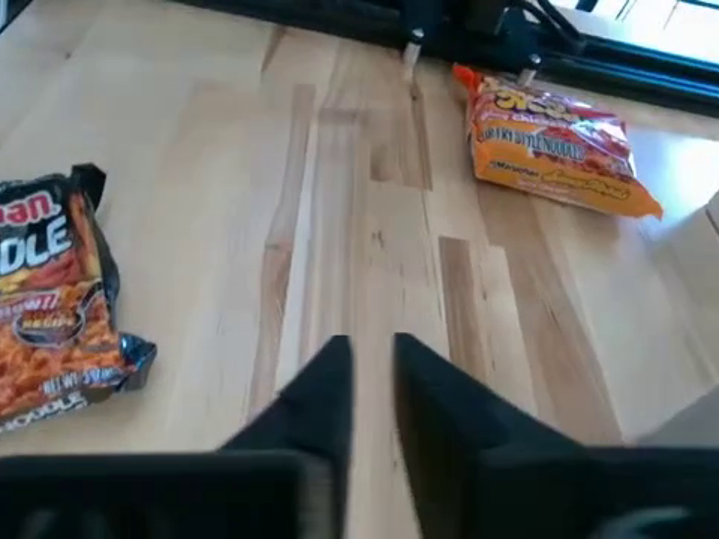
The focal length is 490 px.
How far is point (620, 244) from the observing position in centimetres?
34.2

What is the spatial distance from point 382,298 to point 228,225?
96 millimetres

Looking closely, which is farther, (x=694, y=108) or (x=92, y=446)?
(x=694, y=108)

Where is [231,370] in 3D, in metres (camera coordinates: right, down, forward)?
(-0.059, 0.047, 0.221)

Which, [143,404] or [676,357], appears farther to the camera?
[676,357]

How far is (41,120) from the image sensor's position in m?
0.29

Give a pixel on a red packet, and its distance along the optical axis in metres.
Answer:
(562, 136), 0.331 metres

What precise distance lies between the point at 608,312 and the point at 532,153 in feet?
0.36

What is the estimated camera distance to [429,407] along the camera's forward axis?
7.7 cm

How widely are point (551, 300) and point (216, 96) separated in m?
0.26

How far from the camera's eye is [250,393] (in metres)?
0.22

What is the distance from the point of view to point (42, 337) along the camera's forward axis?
178mm

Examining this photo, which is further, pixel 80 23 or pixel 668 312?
pixel 80 23

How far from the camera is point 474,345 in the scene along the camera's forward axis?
0.26 metres

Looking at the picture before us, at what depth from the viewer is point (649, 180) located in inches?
15.76

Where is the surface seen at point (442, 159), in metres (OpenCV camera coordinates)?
(0.059, -0.079, 0.355)

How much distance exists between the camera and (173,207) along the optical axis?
27.1cm
